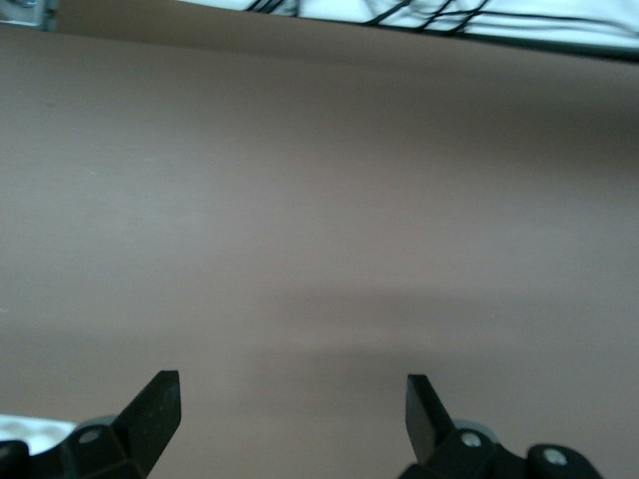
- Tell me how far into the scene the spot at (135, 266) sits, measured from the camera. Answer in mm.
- The spot at (135, 266) sits about 349 mm away.
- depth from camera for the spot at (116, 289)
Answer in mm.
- Around 347 mm.
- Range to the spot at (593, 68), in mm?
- The camera is 390 mm from the spot at (593, 68).
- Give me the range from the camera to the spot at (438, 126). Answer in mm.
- About 376 mm from the camera.
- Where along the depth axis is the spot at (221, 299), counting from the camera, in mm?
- Somewhere near 355 mm.
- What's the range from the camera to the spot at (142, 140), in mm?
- Roughly 353 mm from the viewpoint.
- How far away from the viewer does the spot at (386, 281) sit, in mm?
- Around 367 mm.
